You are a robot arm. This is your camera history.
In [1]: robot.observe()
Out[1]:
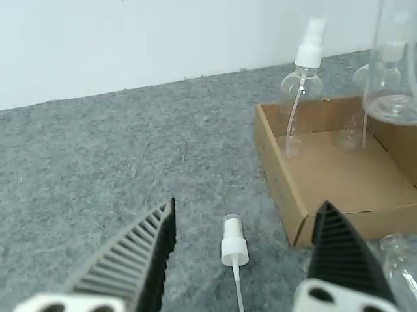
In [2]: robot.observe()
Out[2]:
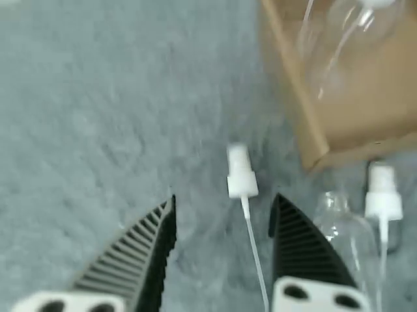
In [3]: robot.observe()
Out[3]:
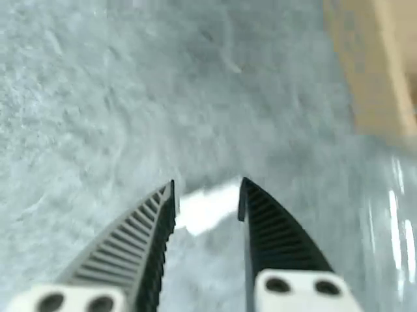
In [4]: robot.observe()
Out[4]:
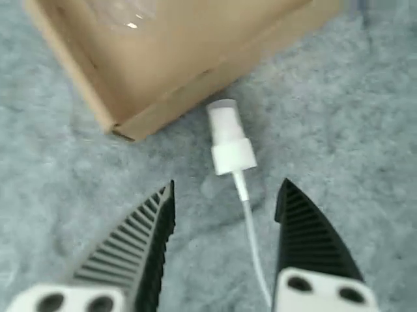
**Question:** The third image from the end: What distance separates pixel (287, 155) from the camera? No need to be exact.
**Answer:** That's 23 cm.

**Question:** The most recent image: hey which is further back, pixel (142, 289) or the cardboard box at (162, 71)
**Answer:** Probably the cardboard box at (162, 71).

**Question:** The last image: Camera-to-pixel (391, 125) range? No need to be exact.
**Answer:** Estimated at 19 cm.

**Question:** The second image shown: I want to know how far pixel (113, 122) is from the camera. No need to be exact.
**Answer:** It's about 26 cm away.

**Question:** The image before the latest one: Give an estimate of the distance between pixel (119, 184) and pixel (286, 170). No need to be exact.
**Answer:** Just about 11 cm.

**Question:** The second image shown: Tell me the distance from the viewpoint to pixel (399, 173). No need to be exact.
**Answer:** I'd estimate 22 cm.

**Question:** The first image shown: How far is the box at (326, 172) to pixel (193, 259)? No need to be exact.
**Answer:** Somewhere around 19 cm.

